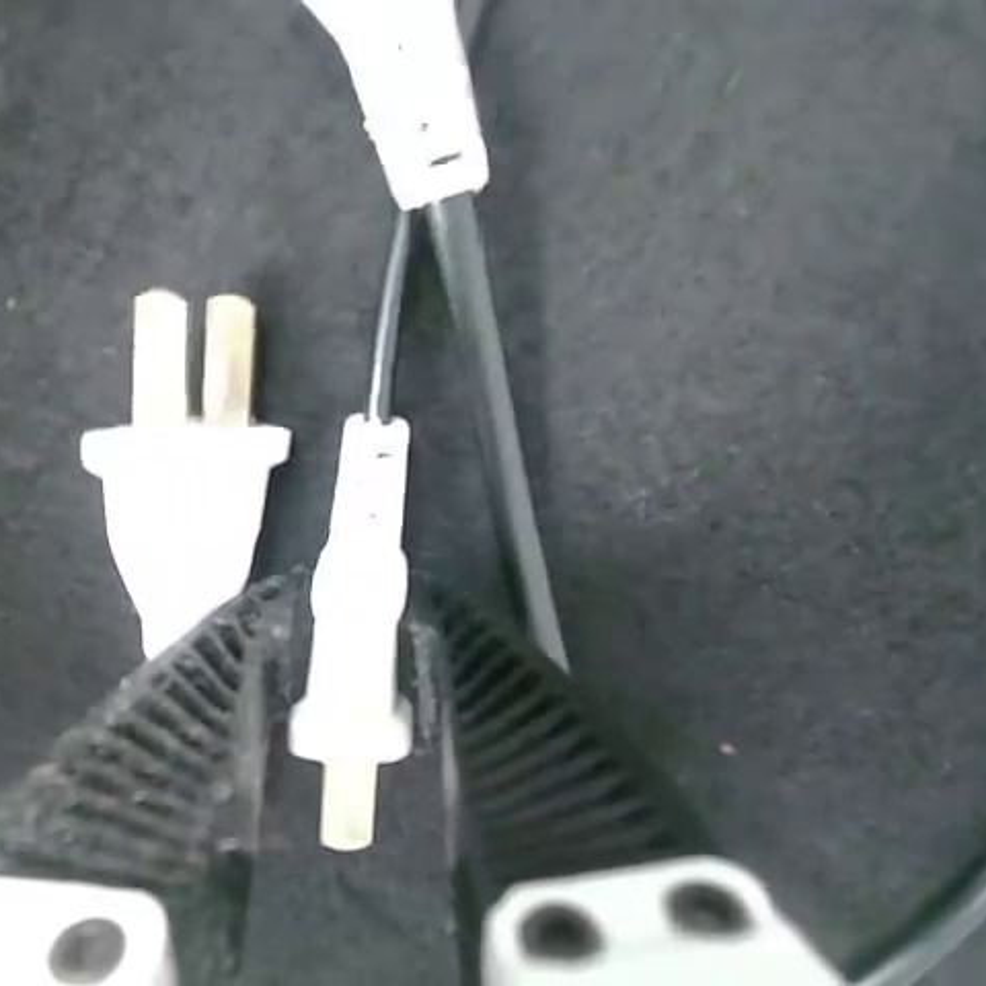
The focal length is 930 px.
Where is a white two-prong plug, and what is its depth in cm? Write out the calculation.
Position in the image: (183, 477)
Edge pixels: (143, 295), (227, 598)
Size in the image = √((227 − 143)² + (598 − 295)²) = 314 px
Actual size ≈ 3.8 cm
Depth = focal length × actual size / size in the image = 930 × 3.8 / 314 = 11.3 cm
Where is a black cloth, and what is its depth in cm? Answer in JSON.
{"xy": [777, 226], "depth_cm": 10.6}
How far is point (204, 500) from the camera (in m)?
0.111
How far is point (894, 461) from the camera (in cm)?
11.6
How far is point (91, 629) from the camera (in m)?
0.128
